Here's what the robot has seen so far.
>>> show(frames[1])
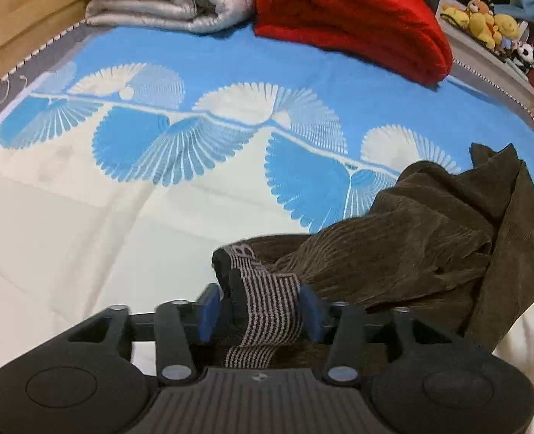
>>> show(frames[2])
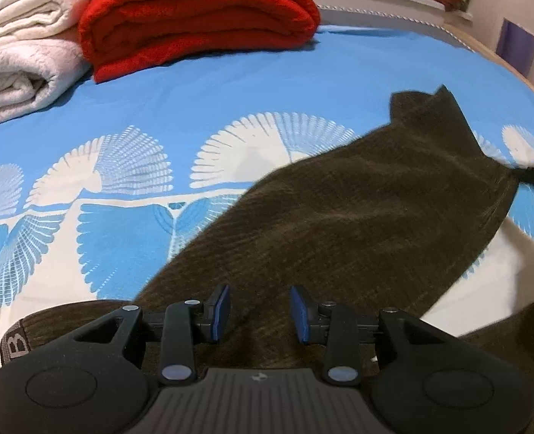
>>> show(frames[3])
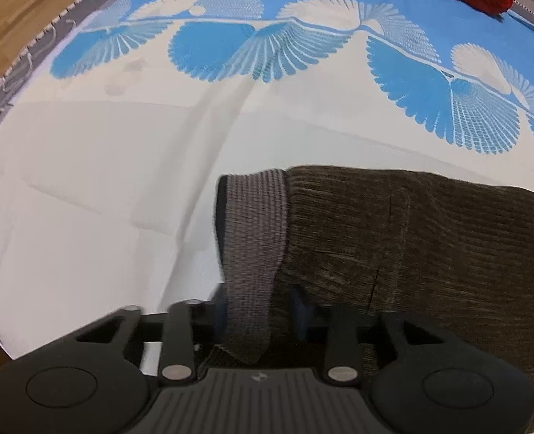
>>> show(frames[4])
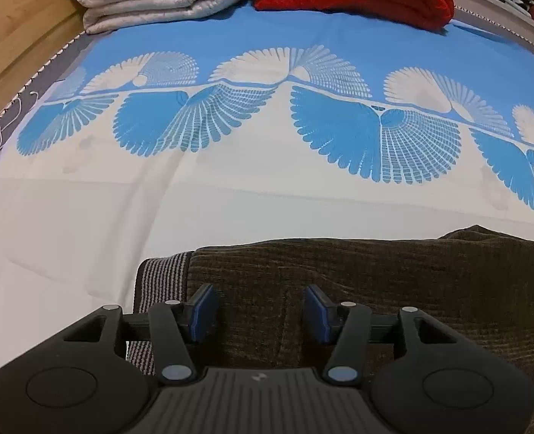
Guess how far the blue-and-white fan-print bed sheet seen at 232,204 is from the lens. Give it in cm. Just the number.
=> 31.0
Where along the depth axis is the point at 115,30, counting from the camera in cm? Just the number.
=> 67.0
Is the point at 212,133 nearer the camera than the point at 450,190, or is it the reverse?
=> point at 450,190
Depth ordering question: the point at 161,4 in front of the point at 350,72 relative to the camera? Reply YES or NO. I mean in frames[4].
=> NO.
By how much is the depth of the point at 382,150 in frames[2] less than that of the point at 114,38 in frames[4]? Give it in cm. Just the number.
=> 29.2
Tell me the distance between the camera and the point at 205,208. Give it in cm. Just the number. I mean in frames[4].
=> 30.8
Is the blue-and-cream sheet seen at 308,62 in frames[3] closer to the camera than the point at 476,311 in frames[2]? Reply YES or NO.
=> NO.
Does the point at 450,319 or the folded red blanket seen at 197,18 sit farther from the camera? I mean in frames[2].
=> folded red blanket seen at 197,18
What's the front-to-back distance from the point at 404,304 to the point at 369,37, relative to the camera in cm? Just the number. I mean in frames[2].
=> 50.9
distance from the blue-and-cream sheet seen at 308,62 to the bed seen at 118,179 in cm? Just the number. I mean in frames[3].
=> 27.3
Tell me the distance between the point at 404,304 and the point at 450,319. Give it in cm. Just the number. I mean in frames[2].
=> 7.9
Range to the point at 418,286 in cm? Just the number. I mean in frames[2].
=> 24.4
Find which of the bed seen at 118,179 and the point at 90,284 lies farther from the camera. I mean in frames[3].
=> bed seen at 118,179
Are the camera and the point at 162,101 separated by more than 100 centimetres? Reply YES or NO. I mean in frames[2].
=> NO.
